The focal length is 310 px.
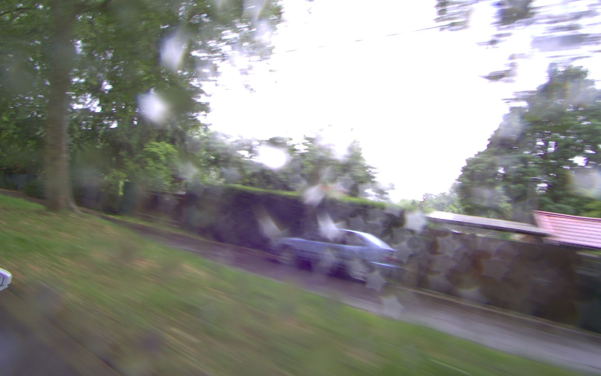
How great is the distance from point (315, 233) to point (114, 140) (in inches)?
651

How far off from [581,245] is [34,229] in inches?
573

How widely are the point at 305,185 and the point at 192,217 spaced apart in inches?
231

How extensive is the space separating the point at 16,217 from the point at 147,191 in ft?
33.7

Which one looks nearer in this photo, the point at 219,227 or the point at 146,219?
the point at 219,227

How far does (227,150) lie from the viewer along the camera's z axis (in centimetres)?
1716

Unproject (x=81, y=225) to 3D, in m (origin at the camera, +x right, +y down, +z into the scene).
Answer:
(-5.52, 0.71, 7.73)

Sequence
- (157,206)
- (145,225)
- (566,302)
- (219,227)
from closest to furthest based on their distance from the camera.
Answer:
(566,302) → (219,227) → (145,225) → (157,206)

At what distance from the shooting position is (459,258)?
9090 mm

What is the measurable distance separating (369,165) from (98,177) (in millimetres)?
19516

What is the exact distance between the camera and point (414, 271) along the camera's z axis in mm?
9784

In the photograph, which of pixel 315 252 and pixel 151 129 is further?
pixel 151 129

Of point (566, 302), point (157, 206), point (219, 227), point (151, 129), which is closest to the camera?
point (566, 302)

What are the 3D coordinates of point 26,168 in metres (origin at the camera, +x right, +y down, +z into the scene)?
(-21.04, -2.09, 23.60)

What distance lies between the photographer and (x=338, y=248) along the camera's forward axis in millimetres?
9037

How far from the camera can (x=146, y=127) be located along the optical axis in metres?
22.7

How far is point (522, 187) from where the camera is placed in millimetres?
23589

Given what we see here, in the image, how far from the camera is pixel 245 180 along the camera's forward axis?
1728cm

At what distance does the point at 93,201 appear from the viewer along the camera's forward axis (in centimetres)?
1951

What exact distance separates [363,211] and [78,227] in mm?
8256

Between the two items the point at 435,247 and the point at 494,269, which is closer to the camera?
the point at 494,269

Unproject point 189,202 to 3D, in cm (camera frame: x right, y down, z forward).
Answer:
(-567, 28, 1557)

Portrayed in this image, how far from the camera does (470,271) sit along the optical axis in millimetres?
8939
